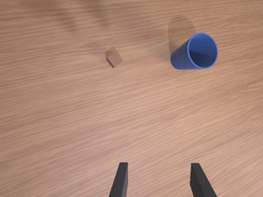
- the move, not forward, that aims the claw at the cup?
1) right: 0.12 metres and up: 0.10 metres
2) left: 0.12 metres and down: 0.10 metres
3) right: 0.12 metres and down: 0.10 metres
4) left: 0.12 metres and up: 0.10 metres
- 1)
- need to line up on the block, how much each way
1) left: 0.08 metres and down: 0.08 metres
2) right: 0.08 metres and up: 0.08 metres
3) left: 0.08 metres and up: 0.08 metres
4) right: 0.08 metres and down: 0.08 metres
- 3)
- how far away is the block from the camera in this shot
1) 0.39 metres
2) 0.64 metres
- 1)
